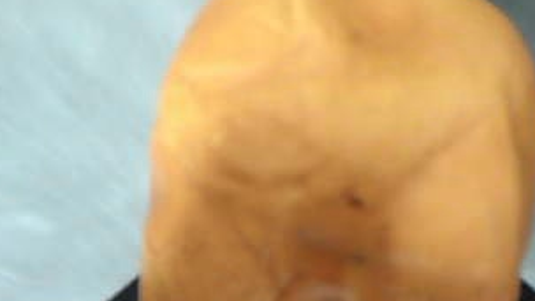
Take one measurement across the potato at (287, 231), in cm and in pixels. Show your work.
Actual size: about 4.2 cm
Edges: (147, 220), (524, 250)
Size in pixels = sqrt((524 - 147)^2 + (250 - 220)^2) = 378 px
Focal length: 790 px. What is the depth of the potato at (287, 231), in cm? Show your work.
Depth = focal length * actual size / size in pixels = 790 * 4.2 / 378 = 8.8 cm
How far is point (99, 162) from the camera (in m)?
0.20
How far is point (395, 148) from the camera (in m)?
0.08
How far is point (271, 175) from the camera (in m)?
0.08
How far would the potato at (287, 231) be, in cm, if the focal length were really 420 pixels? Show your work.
Depth = focal length * actual size / size in pixels = 420 * 4.2 / 378 = 4.7 cm
